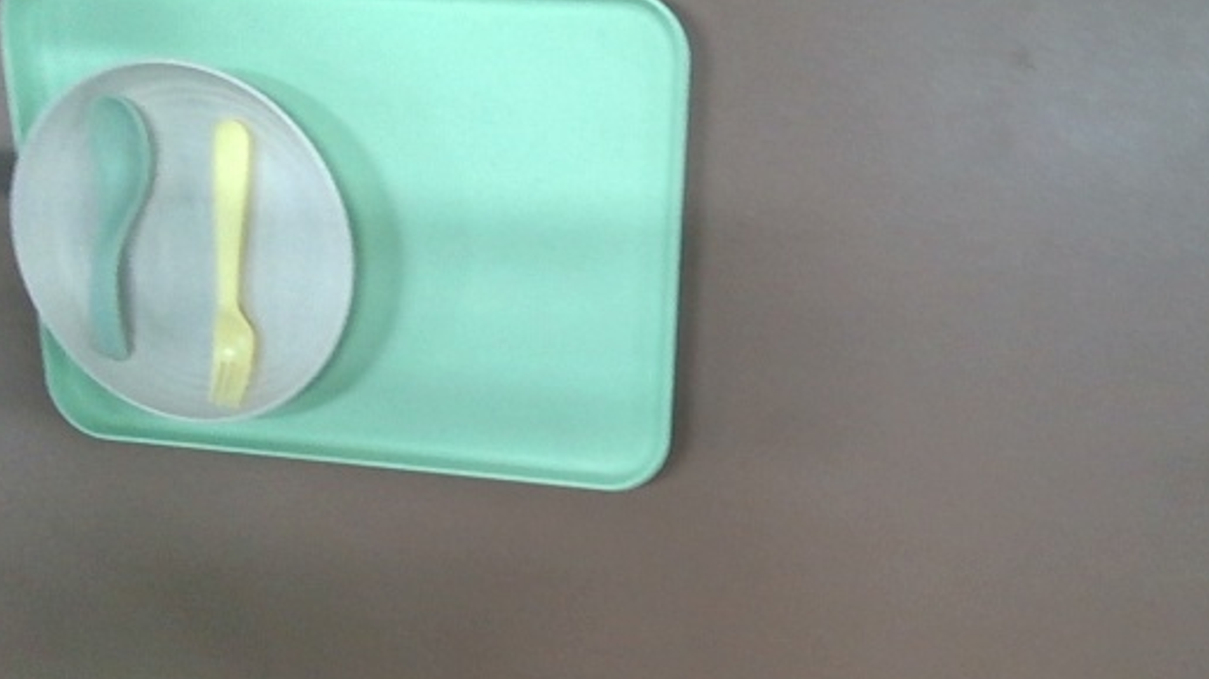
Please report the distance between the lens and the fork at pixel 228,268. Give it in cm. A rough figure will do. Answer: I'd say 51 cm.
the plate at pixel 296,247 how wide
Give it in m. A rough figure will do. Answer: Close to 0.19 m.
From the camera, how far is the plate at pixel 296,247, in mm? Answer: 507 mm or so.
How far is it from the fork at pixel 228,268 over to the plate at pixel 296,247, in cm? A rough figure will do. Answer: About 4 cm, straight-line.
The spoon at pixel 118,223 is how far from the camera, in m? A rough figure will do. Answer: The depth is 0.50 m.
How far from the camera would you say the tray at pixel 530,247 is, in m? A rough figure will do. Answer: The tray at pixel 530,247 sits about 0.49 m away.
